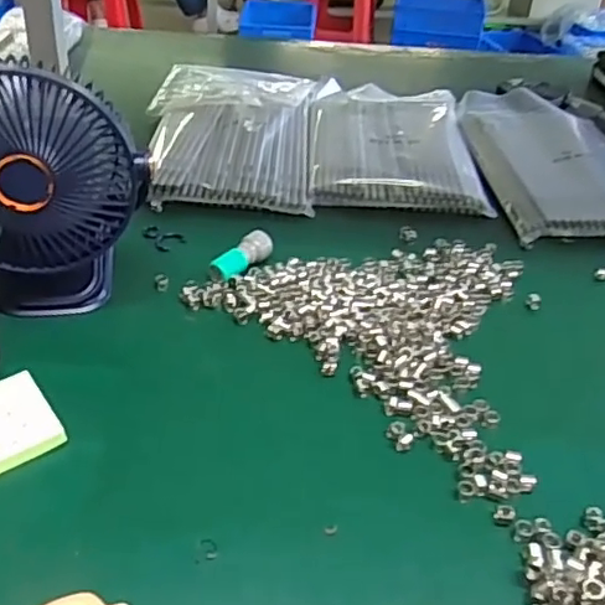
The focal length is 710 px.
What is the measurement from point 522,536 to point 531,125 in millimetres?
592

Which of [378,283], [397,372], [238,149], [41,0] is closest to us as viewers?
[397,372]

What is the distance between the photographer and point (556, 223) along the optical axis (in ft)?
2.27

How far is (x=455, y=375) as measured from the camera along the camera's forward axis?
0.52 m

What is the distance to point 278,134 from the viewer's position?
81.0cm

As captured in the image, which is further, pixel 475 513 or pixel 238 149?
pixel 238 149

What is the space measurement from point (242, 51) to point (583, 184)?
641 mm

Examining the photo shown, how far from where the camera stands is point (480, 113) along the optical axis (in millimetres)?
894

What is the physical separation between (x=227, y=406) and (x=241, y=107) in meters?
0.48

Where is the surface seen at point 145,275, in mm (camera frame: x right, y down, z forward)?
(-133, -22, 596)

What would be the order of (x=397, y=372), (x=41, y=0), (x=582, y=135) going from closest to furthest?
(x=397, y=372), (x=41, y=0), (x=582, y=135)

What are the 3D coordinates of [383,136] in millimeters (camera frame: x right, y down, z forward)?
(95, -193, 828)

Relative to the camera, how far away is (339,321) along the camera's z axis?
1.810 feet

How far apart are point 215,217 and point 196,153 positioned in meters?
0.11

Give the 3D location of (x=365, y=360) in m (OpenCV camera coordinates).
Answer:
(0.046, 0.042, 0.519)

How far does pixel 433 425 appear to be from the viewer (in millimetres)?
471

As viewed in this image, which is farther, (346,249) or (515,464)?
(346,249)

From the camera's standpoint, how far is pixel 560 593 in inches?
14.46

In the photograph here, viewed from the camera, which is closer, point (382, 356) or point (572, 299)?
point (382, 356)

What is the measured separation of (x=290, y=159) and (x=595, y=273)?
0.33m

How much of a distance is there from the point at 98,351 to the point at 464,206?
398mm

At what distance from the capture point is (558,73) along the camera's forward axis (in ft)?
3.67

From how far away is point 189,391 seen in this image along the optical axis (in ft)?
1.64
